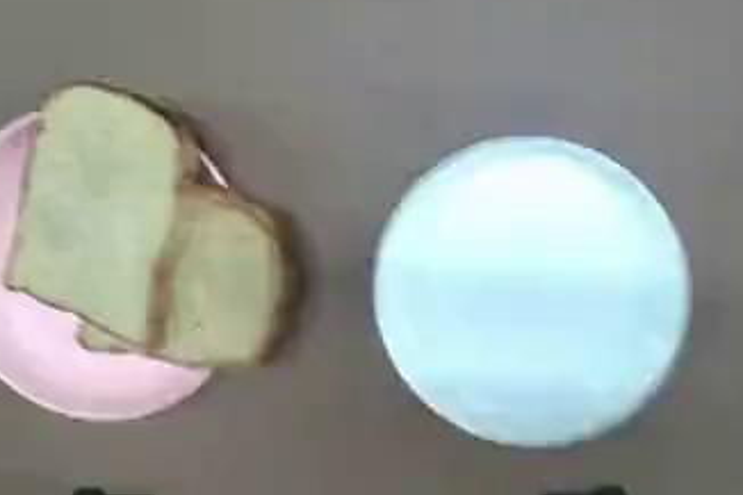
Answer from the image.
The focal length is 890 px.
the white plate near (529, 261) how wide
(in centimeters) 19.0 cm
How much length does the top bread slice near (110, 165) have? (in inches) 5.4 in
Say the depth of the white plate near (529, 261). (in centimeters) 53.5 cm
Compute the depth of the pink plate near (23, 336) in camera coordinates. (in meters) 0.575 m
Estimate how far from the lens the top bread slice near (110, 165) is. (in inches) 20.3 in
